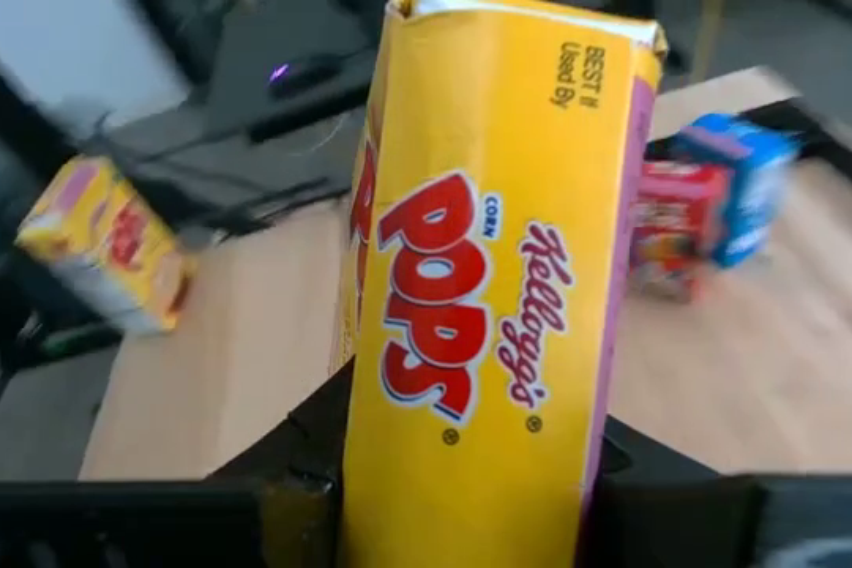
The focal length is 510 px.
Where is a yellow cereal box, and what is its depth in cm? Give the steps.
Position in the image: (95, 234)
Edge pixels: (46, 188), (180, 302)
Span in pixels = sqrt((180 - 46)**2 + (302 - 188)**2) = 176 px
True span ~ 12.8 cm
Distance = focal length * true span / span in pixels = 510 * 12.8 / 176 = 37.1 cm
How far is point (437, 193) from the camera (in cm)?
6.5
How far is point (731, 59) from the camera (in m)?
2.200
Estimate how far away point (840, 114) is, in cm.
179.9
